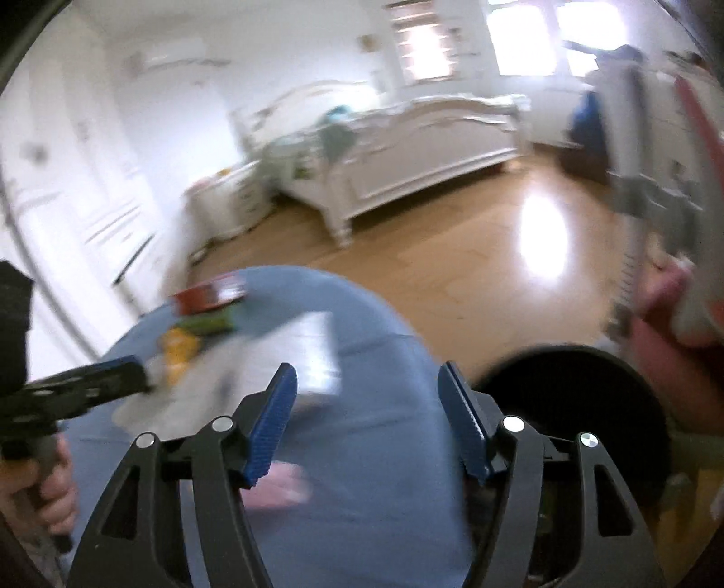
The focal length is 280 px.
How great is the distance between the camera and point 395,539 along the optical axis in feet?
0.328

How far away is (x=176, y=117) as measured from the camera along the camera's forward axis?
1.845 metres

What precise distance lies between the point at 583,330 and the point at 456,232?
0.862 metres

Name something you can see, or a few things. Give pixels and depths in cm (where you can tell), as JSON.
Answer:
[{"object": "light-blue cloth", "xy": [385, 452], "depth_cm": 14.1}, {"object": "pink-and-grey chair", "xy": [670, 317]}, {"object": "wooden floor", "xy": [453, 267], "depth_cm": 118.2}]

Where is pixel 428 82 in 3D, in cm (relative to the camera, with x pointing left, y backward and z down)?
(-89.5, -298.6, -308.7)

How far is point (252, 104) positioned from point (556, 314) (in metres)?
3.468

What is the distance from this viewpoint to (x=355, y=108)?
295.9cm

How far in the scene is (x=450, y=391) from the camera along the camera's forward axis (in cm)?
9.7

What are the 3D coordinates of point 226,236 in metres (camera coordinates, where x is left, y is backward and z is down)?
(1.333, -2.431, -0.630)

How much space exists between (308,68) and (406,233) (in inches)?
110.84

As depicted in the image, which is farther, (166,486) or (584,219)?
(584,219)

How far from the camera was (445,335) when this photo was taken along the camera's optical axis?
0.906 metres

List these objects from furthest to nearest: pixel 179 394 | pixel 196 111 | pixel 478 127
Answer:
pixel 196 111 → pixel 478 127 → pixel 179 394

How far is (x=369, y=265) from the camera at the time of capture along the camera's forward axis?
1.370 metres

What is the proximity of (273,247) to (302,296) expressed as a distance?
1.788 meters

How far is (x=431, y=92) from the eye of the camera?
9.972 ft

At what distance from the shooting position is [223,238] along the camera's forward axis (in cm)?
246.4

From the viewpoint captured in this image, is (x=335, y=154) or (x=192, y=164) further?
(x=192, y=164)
